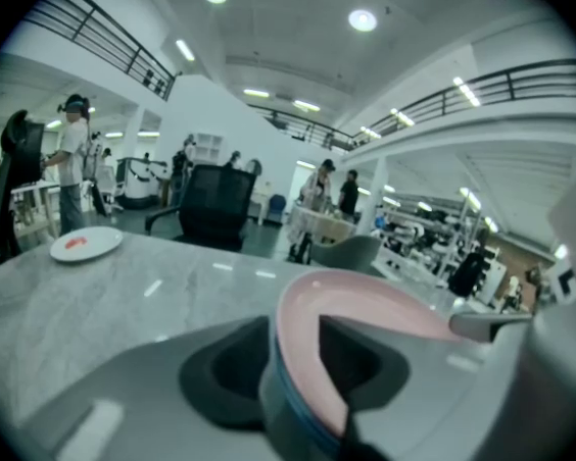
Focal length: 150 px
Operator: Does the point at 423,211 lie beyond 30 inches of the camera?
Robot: yes
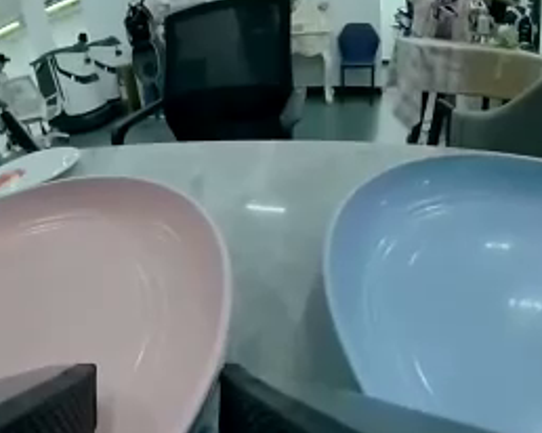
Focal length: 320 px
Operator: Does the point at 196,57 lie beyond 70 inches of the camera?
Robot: no
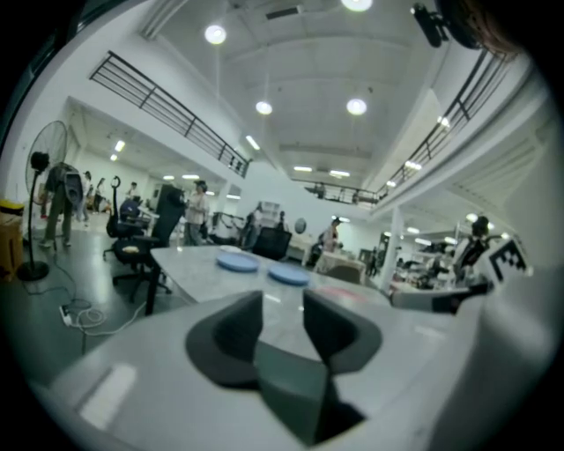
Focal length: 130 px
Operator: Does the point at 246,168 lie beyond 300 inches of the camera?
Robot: no
